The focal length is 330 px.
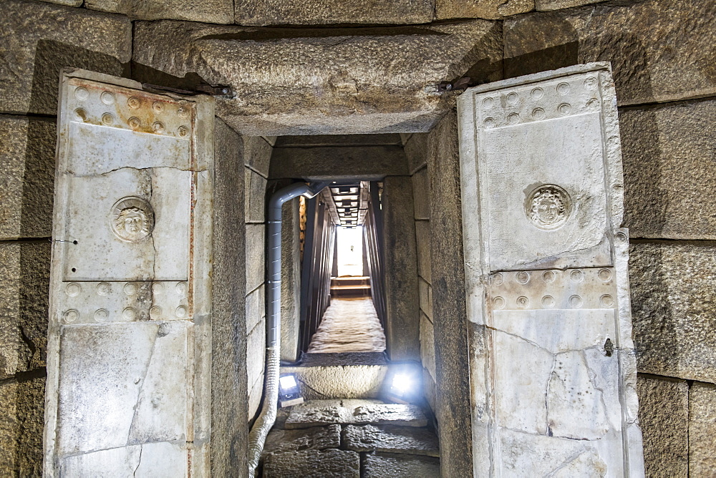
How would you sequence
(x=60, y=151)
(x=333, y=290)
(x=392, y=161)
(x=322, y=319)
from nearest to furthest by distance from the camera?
(x=60, y=151), (x=392, y=161), (x=322, y=319), (x=333, y=290)

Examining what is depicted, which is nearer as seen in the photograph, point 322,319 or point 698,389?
point 698,389

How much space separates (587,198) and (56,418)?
2.15 metres

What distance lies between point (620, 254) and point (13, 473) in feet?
8.29

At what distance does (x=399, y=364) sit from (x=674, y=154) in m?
2.71

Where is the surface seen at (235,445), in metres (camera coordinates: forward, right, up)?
(1.75, -0.65, -1.10)

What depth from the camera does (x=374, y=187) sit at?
4.03m

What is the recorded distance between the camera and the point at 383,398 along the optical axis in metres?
3.25

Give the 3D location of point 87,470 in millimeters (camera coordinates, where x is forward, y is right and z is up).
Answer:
(1245, -1025, -878)

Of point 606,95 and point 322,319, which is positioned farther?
point 322,319

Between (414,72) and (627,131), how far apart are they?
3.08 ft

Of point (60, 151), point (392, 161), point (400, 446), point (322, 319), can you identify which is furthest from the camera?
point (322, 319)

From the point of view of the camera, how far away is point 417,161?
2902 mm

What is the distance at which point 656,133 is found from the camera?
4.48 feet

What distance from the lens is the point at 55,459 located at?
1213 mm

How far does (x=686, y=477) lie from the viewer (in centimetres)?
134

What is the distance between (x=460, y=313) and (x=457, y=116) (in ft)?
2.86

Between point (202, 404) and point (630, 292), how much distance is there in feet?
5.97

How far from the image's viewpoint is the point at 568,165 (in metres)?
1.27

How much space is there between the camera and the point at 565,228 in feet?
4.17

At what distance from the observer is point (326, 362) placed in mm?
3447

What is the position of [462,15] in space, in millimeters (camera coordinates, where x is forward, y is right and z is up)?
(1492, 473, 1017)
